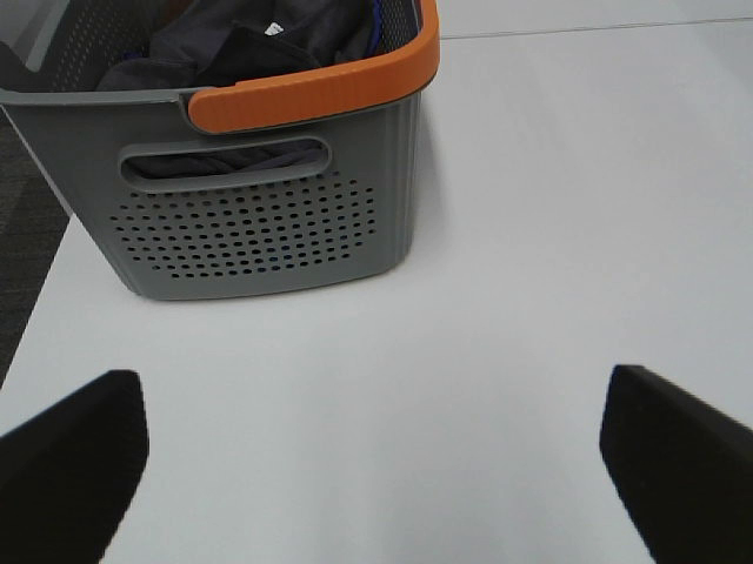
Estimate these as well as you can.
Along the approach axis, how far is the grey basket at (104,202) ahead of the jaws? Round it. around 10 inches
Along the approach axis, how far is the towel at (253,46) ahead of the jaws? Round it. around 17 inches
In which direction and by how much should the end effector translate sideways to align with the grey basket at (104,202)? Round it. 6 inches to the left
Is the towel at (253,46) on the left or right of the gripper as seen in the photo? left
